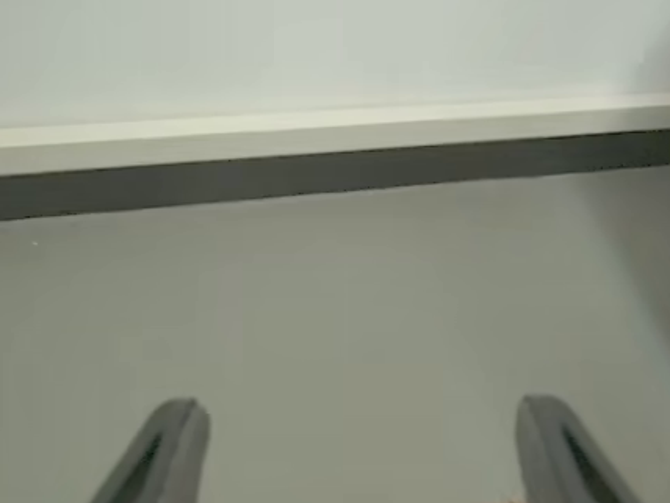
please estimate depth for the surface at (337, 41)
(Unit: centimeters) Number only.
49.1

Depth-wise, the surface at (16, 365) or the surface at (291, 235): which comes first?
surface at (16, 365)

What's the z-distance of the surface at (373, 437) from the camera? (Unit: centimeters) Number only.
45.5

